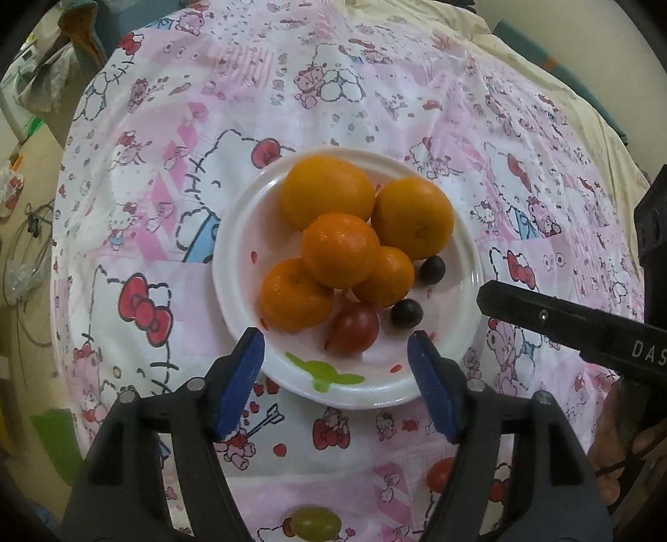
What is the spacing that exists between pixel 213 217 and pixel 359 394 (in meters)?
0.155

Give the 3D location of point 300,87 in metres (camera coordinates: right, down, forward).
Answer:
(-0.041, -0.213, 0.248)

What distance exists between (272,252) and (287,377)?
88mm

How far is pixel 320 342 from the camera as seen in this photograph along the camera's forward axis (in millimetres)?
167

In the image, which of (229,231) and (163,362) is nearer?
(163,362)

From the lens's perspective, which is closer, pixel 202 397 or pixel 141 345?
pixel 202 397

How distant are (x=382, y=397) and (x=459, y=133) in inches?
12.52

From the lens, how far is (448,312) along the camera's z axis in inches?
7.29

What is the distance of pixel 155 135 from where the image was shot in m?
0.170

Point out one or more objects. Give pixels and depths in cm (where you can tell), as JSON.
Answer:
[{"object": "oranges", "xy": [340, 249], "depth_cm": 12.8}, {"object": "tomato", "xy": [354, 327], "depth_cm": 15.4}, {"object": "plate", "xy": [237, 267], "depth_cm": 15.8}, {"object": "green grape", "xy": [315, 523]}]

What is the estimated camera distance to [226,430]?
0.206 ft

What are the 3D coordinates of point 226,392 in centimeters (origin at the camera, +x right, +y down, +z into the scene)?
(-3.5, 4.1, 7.2)

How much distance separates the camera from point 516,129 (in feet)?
0.990

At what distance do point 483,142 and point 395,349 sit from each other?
0.956ft

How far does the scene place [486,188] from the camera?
0.237 meters

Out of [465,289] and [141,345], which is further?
[465,289]

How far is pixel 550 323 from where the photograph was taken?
0.283ft

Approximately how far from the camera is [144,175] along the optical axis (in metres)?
0.154
